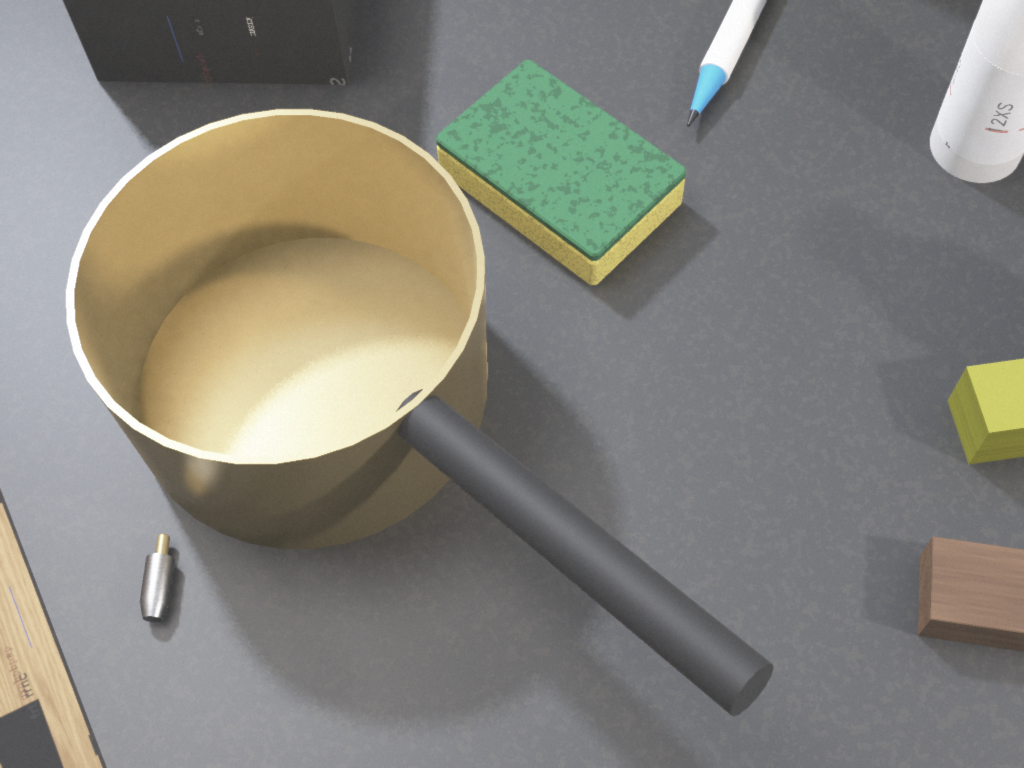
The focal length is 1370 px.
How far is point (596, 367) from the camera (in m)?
0.642
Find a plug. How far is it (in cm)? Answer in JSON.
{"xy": [157, 581], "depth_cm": 58.5}
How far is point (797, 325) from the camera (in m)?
0.650
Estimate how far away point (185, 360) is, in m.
0.645
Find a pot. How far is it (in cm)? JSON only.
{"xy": [320, 341], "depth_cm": 64.8}
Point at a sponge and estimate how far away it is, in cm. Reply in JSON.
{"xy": [561, 170], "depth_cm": 66.2}
